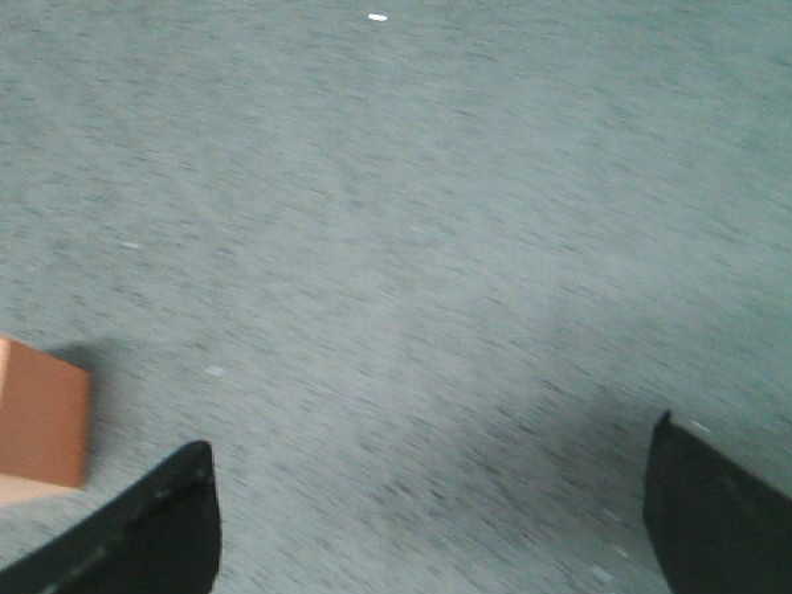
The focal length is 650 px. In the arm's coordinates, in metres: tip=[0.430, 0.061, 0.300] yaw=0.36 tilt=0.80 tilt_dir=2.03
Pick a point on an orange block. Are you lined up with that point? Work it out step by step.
Orange block: pixel (45, 390)
Where the gripper would land if lowered straight down: (482, 556)
Offset right in the picture: about -0.193 m
Offset up in the picture: about 0.074 m
Picture right, in the arm's axes = (cos(yaw), sin(yaw)) = (cos(0.36), sin(0.36)) = (0.936, 0.352)
Picture up, in the arm's axes = (-sin(yaw), cos(yaw)) = (-0.352, 0.936)
Move = offset right * picture right + offset up * picture up = -0.193 * (0.936, 0.352) + 0.074 * (-0.352, 0.936) = (-0.207, 0.001) m
Goal = tip + move = (0.430, 0.061) + (-0.207, 0.001) = (0.223, 0.062) m
Distance to move = sqrt((-0.207)^2 + 0.001^2) = 0.207 m
Lined up (within 0.02 m)? 0.207 >= 0.02, so no
